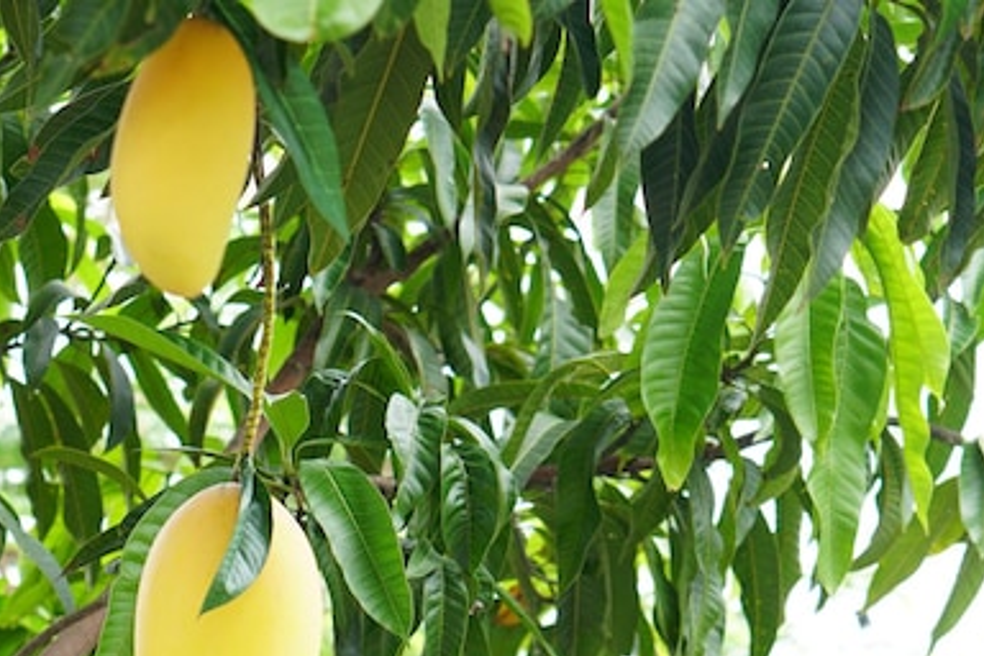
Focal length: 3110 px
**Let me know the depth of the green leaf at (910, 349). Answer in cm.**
214 cm.

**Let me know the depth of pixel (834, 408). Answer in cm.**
208 cm.

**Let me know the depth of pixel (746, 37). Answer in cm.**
171 cm.

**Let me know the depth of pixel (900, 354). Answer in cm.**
214 cm.

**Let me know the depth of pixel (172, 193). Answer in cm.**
149 cm.

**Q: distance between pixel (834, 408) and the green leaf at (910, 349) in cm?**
10 cm.

